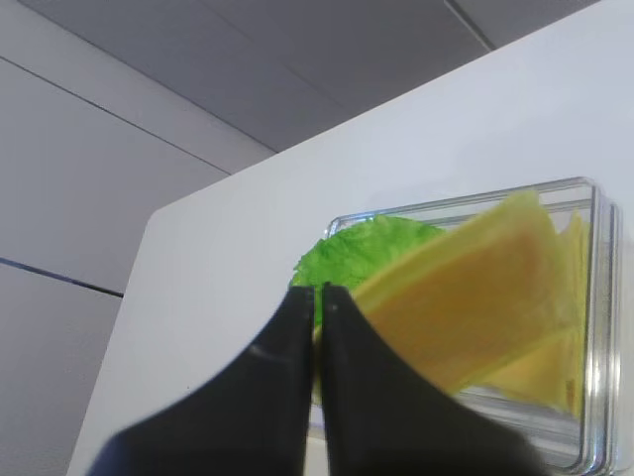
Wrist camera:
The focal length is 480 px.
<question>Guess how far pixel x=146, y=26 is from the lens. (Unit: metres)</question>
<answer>Pixel x=146, y=26 has a depth from the camera of 1.061 metres.</answer>
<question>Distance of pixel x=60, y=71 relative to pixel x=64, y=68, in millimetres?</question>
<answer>The 3D distance between pixel x=64, y=68 and pixel x=60, y=71 comes to 12 millimetres.</answer>
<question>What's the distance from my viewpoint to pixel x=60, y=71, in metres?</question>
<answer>Pixel x=60, y=71 appears at a camera distance of 1.130 metres.</answer>
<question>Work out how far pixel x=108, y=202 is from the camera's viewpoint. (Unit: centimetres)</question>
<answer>From where the picture was taken, pixel x=108, y=202 is about 115.9 centimetres away.</answer>
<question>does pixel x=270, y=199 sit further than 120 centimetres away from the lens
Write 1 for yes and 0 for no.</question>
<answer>0</answer>
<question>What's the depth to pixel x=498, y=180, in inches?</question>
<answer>Pixel x=498, y=180 lies at roughly 14.2 inches from the camera.</answer>
